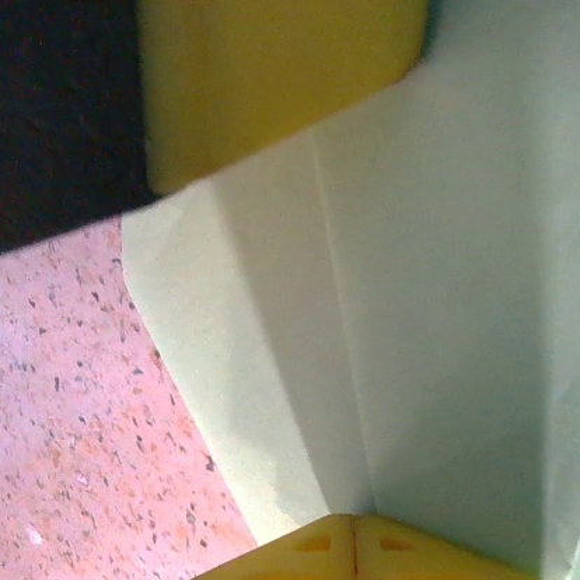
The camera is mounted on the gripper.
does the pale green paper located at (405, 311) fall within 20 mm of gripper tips No
